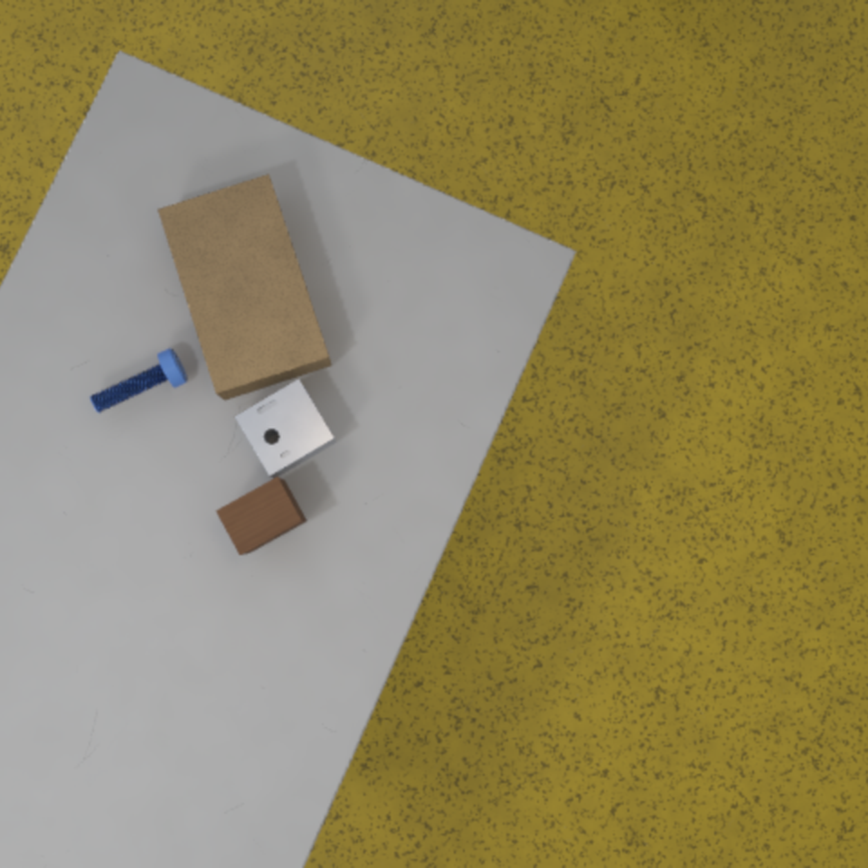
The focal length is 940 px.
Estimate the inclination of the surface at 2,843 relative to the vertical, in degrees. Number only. 90
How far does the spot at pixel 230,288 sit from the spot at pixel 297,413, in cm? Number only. 13.7
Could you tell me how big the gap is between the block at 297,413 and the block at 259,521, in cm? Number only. 0.6
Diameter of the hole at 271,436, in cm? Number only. 1.6
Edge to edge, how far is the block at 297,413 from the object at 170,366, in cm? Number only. 6.4
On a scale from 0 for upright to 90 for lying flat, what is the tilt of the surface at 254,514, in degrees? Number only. 90
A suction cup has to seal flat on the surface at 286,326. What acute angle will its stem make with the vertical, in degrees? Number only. 0
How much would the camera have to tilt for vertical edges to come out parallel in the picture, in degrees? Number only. 84
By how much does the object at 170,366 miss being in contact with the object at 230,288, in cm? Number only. 2.7
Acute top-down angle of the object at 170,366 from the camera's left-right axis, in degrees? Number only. 26
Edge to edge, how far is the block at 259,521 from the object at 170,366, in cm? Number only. 13.0
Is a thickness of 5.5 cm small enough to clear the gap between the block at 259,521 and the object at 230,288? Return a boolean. True
